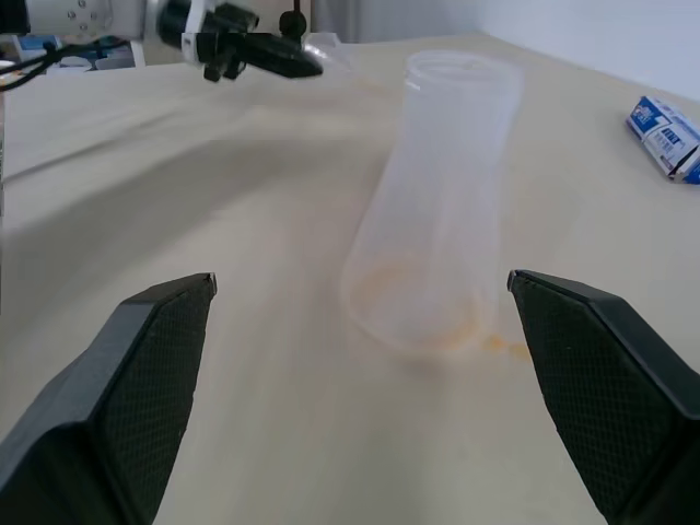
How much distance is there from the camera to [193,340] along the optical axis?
8.6 cm

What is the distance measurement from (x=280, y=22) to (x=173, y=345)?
105.7cm

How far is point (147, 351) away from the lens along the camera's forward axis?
6.6 cm

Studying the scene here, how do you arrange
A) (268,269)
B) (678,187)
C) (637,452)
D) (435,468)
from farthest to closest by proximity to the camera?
1. (678,187)
2. (268,269)
3. (435,468)
4. (637,452)

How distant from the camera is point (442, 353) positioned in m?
0.226

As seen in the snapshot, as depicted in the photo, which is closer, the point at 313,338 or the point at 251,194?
the point at 313,338

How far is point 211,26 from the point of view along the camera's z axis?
0.365 metres

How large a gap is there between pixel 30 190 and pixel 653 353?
0.409 meters

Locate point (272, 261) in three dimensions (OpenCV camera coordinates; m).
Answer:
(-0.046, 0.000, 0.280)

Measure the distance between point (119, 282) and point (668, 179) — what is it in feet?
1.558

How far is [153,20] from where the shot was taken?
36.5 cm

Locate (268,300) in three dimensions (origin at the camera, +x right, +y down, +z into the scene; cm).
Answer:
(-4.3, 2.2, 25.1)

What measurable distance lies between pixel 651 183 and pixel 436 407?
1.124 feet

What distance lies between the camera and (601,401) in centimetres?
6.9

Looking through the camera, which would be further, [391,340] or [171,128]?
[171,128]

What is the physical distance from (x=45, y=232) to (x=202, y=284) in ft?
0.882

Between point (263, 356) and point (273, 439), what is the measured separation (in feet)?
0.153

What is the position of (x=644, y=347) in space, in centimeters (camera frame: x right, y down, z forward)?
(4.5, 1.3, 6.4)

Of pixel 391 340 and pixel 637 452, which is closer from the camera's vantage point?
pixel 637 452

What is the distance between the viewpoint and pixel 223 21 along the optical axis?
1.205 feet

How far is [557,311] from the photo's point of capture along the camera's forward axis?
8.2 cm

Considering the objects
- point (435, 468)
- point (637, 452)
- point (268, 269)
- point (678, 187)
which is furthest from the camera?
point (678, 187)

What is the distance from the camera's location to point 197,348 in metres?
0.091
